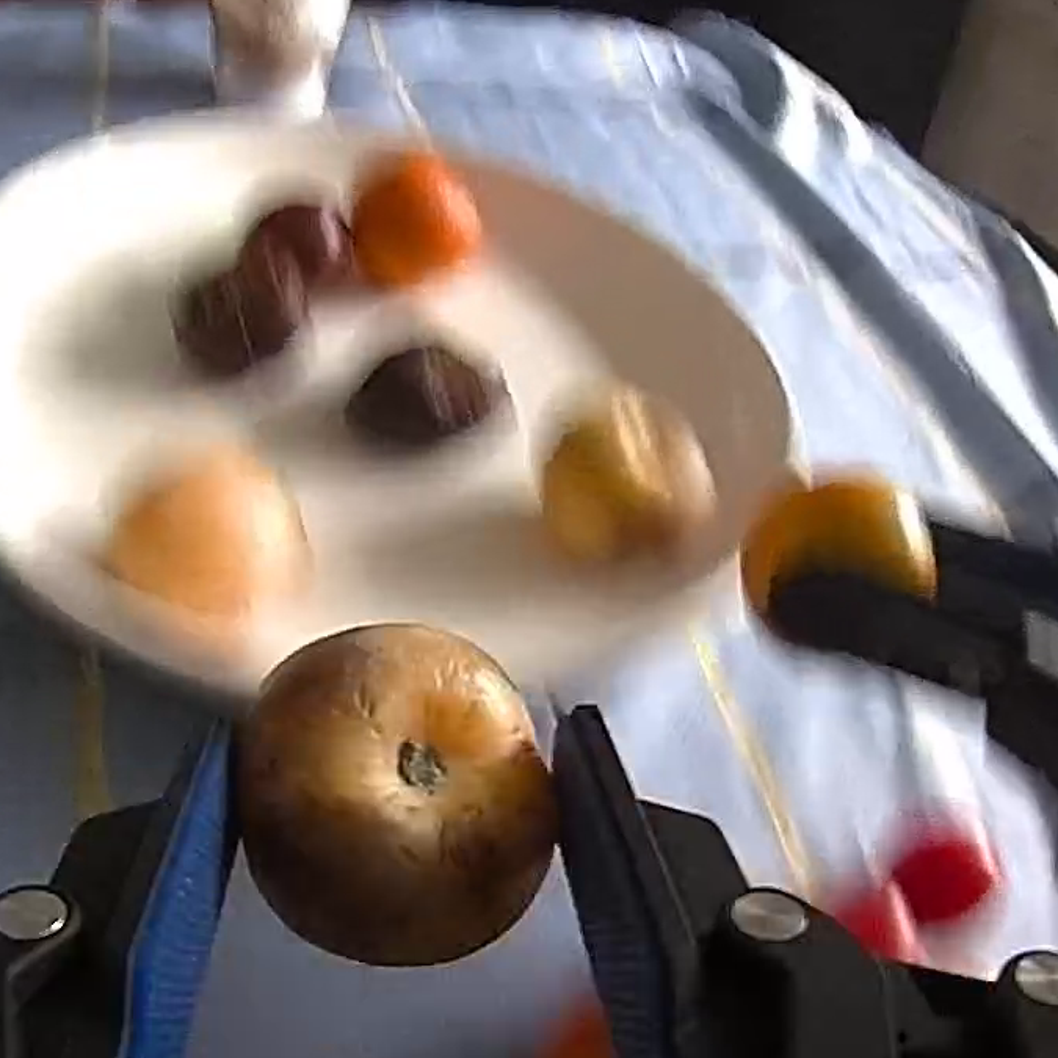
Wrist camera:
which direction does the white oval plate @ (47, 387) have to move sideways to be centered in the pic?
right
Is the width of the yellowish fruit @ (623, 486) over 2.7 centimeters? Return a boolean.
True
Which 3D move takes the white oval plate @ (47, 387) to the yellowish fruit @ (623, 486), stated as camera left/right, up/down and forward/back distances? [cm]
right 15.3; down 2.9; back 3.7
